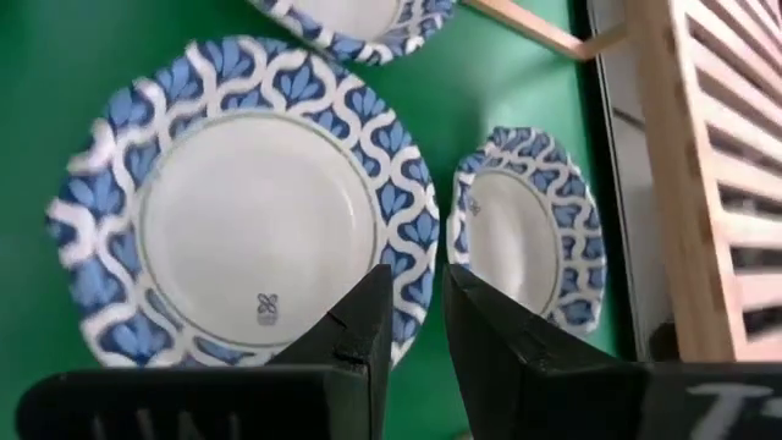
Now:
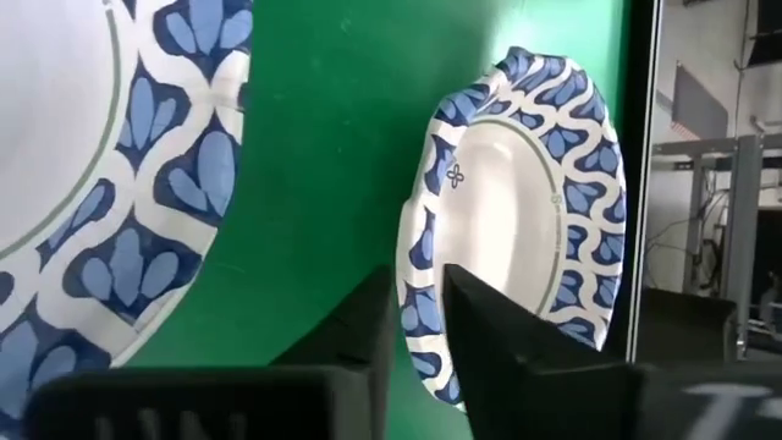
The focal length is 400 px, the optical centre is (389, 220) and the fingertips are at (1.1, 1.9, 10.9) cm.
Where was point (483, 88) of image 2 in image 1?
[482, 152]
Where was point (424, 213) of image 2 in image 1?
[459, 221]
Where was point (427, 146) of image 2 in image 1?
[456, 187]
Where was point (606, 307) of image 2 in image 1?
[598, 289]
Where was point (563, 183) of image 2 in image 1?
[551, 208]
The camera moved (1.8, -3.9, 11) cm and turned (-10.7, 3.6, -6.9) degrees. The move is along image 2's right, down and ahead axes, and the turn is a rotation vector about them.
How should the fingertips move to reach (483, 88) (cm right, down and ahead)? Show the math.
In image 1: (482, 152)
Lens distortion: small, but the shift is too small to rely on once the turn is undone
Estimated depth ≈ 15.3 cm
Right of the camera = (x − centre x) × depth ÷ focal length = (483 − 389) × 15.3 ÷ 400 = 3.6 cm
Down from the camera = (y − centre y) × depth ÷ focal length = (88 − 220) × 15.3 ÷ 400 = -5.0 cm
From the fingertips = (right, down, depth) − fingertips = (3.6, -5.0, 15.3) − (1.1, 1.9, 10.9) = (2.5, -6.9, 4.4) cm
Between the fingers? no
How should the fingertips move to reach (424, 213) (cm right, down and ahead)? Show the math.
In image 1: (459, 221)
Lens distortion: small
With the camera's turn undone = (459, 221) rotated by (10.7, -3.6, 6.9) degrees = (438, 153)
Shift in y = 153 − 213 = -60 px
Pixels from centre = 153 − 220 = -67 px
Depth = (focal length × move down − pixels from centre × move ahead) ÷ shift = (400 × (-3.9) − (-67) × 11) ÷ (-60) = (-1560 − (-737)) ÷ (-60) = -823 ÷ (-60) = 13.7 cm
Right of the camera = (x − centre x) × depth ÷ focal length = (424 − 389) × 13.7 ÷ 400 = 1.2 cm
Down from the camera = (y − centre y) × depth ÷ focal length = (213 − 220) × 13.7 ÷ 400 = -0.2 cm
From the fingertips = (right, down, depth) − fingertips = (1.2, -0.2, 13.7) − (1.1, 1.9, 10.9) = (0.1, -2.1, 2.8) cm
Between the fingers? no
